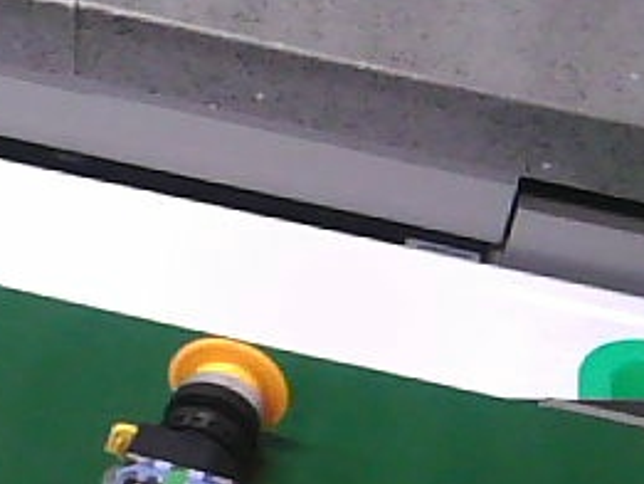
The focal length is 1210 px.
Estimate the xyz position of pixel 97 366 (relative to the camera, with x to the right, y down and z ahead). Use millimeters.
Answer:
(-74, 41, 400)

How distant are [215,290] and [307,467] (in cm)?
19.2

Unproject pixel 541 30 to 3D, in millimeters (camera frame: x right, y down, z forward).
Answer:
(110, -105, 620)

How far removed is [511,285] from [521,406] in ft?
0.61

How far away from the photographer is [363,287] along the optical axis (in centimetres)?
57.5

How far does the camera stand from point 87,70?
22.77 inches

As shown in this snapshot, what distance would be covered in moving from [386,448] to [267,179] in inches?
9.61

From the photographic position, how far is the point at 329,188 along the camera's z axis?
1.983ft

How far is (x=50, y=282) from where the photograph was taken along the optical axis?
545mm

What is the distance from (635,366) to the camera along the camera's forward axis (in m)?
0.51

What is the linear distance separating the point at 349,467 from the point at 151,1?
0.28 meters

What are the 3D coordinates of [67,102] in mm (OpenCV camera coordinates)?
(-124, -68, 598)

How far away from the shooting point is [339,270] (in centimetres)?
58.3

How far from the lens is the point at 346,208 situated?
609 millimetres

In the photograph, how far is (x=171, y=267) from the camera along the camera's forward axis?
566mm

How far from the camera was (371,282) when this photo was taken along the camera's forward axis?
1.902 ft

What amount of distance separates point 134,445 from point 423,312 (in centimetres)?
25.5

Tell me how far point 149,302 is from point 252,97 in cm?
10.9
